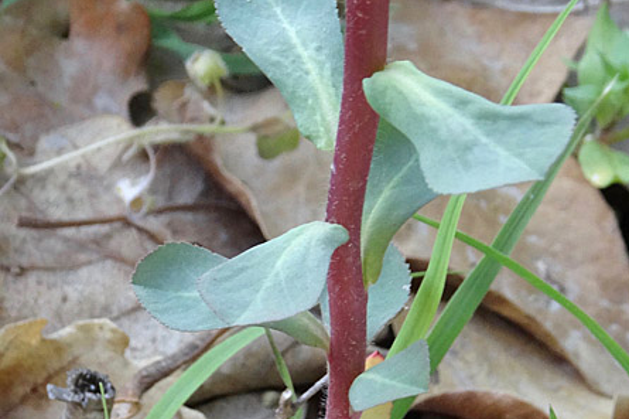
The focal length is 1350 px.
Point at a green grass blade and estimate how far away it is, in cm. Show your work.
Position in the image: (431, 280)
Edges: (392, 356), (461, 196)
Apparent size = √((461 − 392)² + (356 − 196)²) = 174 px
Actual size ≈ 3.1 cm
Distance from the camera = focal length × actual size / apparent size = 1350 × 3.1 / 174 = 24.1 cm
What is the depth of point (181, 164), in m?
0.35
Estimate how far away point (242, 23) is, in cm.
21.6
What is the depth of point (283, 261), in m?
0.20
